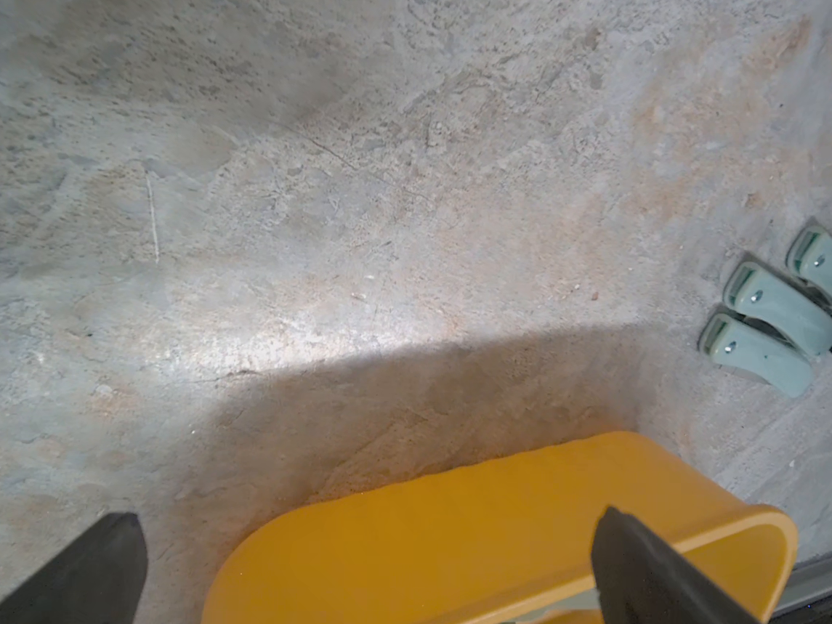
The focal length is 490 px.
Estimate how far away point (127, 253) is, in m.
0.133
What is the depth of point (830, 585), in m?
0.408
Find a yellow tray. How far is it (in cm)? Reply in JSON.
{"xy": [368, 576], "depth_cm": 14.8}
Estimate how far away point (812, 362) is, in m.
0.282
